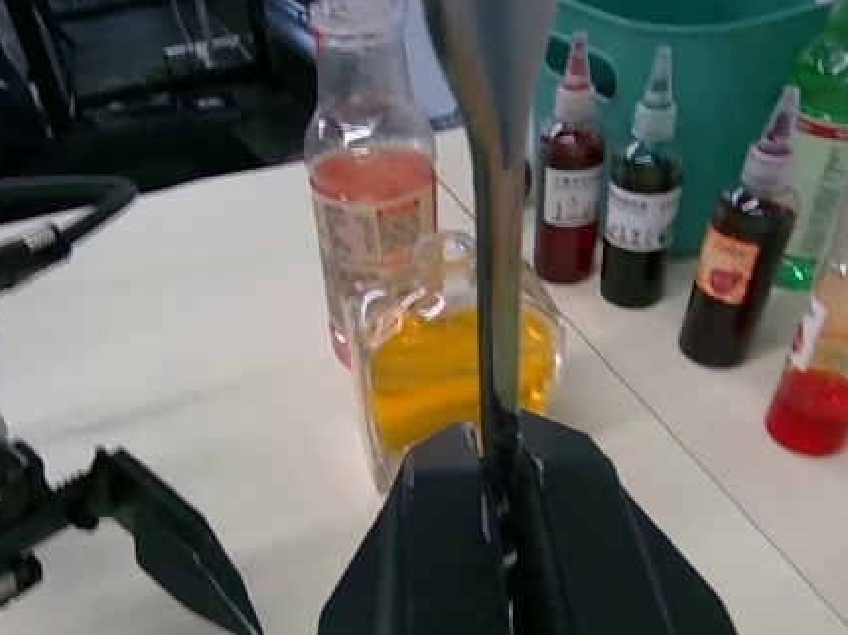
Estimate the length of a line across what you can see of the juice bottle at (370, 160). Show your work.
Real size ≈ 5.8 cm
Opposite edges: (308, 170), (433, 152)
Size in the image = sqrt((433 - 308)^2 + (170 - 152)^2) = 126 px
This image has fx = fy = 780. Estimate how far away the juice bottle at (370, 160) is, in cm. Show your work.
Distance from the camera = focal length * real size / size in the image = 780 * 5.8 / 126 = 35.9 cm
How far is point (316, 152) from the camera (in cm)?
35.5
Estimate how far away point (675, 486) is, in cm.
35.9
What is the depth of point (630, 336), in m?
0.441
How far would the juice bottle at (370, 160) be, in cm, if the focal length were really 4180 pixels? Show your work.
Distance from the camera = focal length * real size / size in the image = 4180 * 5.8 / 126 = 192.4 cm
